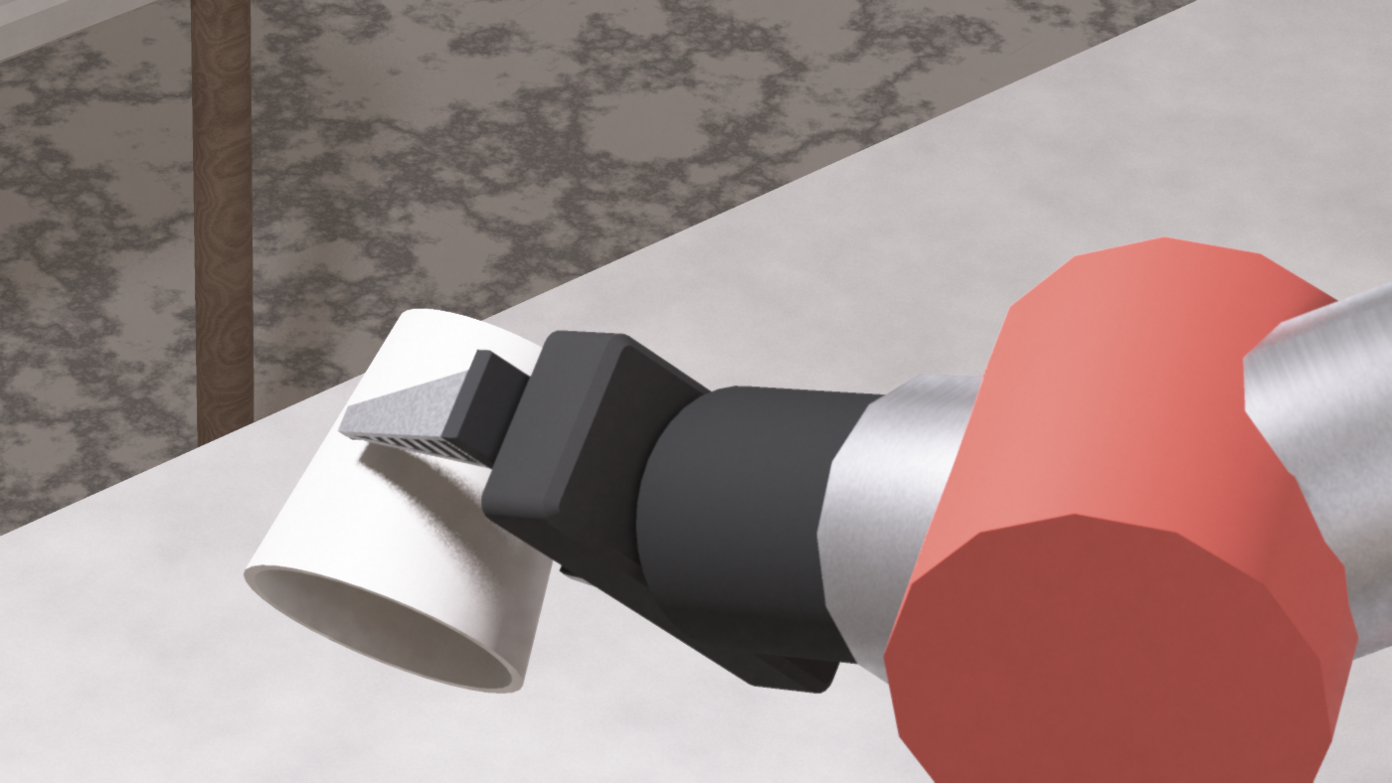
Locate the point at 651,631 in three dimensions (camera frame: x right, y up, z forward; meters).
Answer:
(-0.015, -0.081, 2.092)

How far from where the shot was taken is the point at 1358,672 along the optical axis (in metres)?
2.09

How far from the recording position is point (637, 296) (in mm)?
2248

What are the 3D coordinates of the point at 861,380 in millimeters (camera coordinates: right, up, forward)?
(59, 4, 2212)

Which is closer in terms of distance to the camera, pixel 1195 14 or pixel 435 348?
pixel 435 348

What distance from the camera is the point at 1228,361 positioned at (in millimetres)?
1381

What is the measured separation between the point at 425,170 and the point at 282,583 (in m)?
1.90

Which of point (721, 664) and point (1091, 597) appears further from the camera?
point (721, 664)

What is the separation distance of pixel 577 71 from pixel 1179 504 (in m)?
2.27

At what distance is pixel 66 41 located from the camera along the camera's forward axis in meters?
3.59

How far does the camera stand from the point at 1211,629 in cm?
134.3

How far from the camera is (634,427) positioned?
149.2cm

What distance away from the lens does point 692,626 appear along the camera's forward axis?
1.49 metres

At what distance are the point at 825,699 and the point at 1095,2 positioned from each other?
1.65 metres

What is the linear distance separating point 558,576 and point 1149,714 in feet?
2.52

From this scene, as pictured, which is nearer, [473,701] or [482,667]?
[482,667]

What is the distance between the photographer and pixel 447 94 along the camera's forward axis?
11.689 ft
